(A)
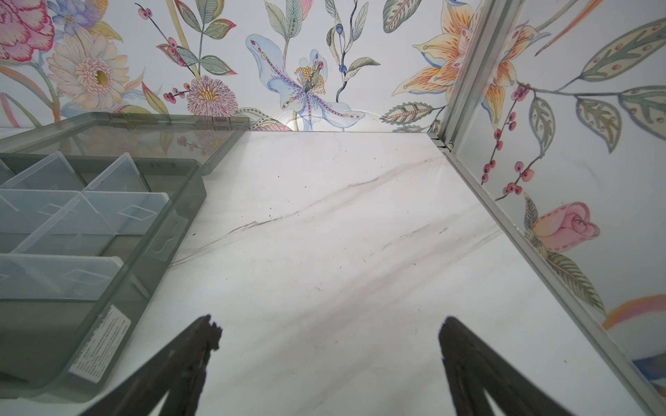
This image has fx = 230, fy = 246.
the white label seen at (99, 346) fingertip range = 15.1 centimeters
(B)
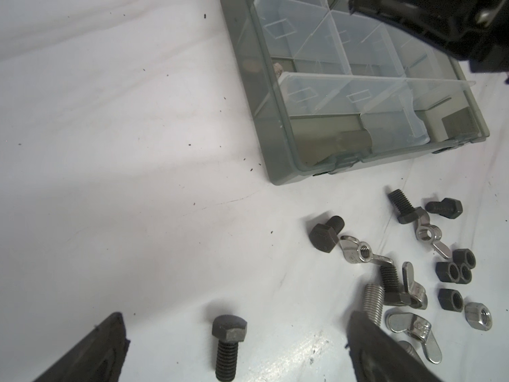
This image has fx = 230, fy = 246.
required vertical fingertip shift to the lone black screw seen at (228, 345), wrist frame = down: 5.9 centimeters
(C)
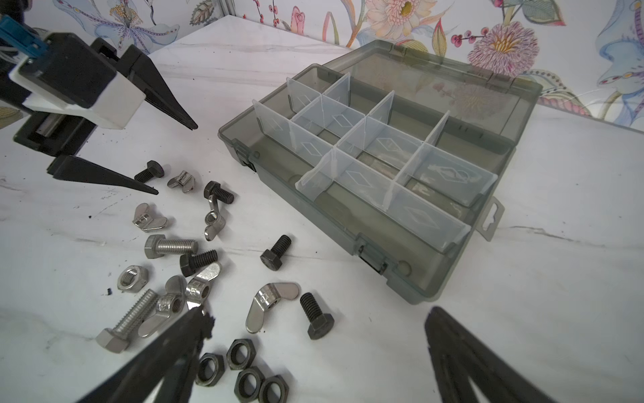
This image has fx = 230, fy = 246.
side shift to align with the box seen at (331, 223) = right: 1.9 centimeters
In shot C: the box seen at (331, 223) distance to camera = 21.3 centimeters
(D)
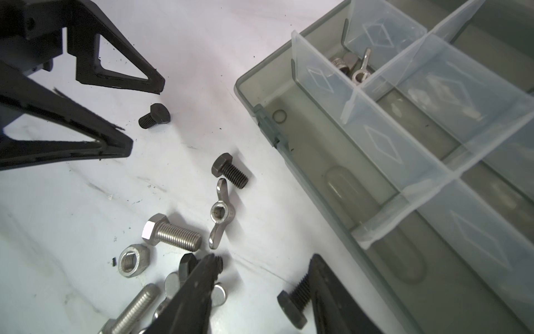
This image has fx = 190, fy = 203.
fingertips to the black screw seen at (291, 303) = 6.5 centimeters
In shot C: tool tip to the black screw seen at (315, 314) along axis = 7.0 centimeters
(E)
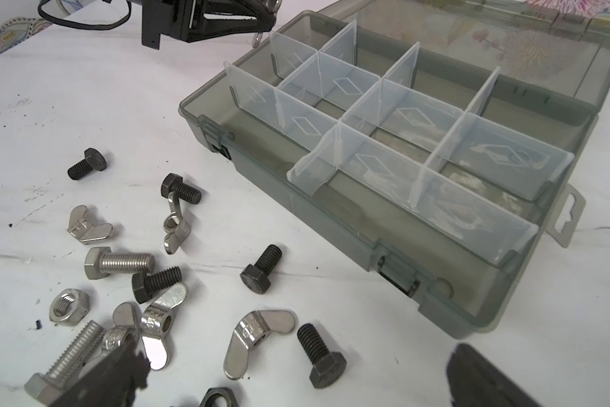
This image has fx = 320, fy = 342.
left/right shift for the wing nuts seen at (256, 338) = left: 2.0 centimeters
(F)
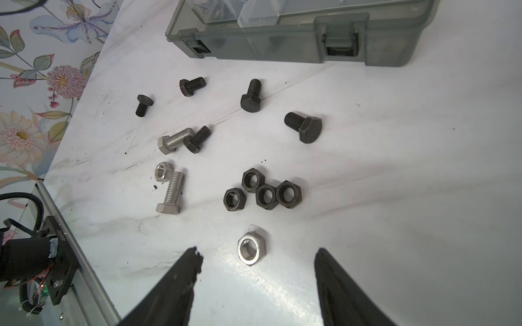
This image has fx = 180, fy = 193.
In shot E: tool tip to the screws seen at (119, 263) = 21.3 centimeters
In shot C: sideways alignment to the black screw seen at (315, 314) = right: 0.4 centimeters
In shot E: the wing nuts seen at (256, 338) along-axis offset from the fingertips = 8.2 centimeters
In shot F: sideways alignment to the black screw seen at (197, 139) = left: 6.8 centimeters
